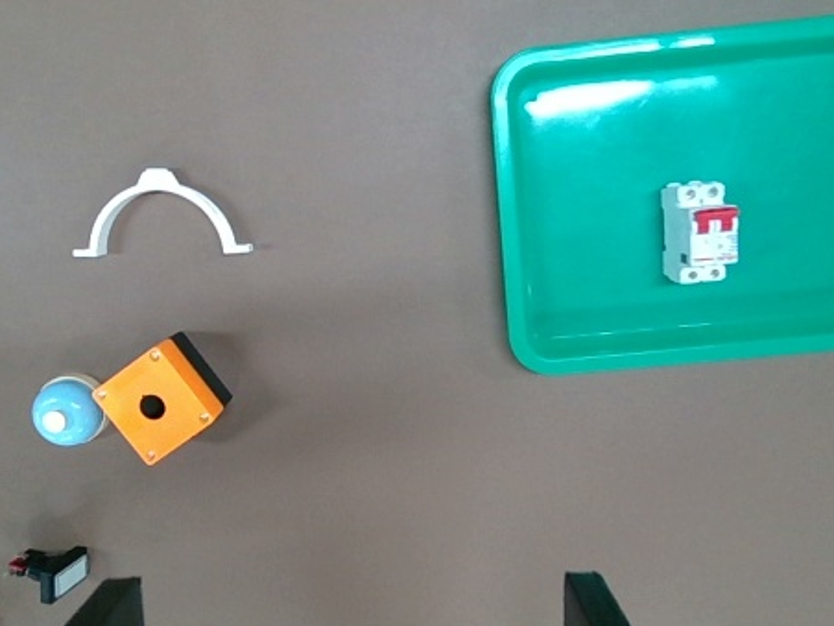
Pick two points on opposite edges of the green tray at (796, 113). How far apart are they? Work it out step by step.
Physical size: about 26.3 cm
Edges: (701, 29), (731, 357)
Apparent size = sqrt((731 - 701)^2 + (357 - 29)^2) = 329 px
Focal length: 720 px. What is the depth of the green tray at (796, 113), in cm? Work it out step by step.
Depth = focal length * physical size / apparent size = 720 * 26.3 / 329 = 57.6 cm
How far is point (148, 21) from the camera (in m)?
0.58
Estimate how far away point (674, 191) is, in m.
0.57
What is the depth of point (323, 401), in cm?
64.4
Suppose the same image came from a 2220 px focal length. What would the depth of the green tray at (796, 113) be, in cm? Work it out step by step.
Depth = focal length * physical size / apparent size = 2220 * 26.3 / 329 = 177.5 cm
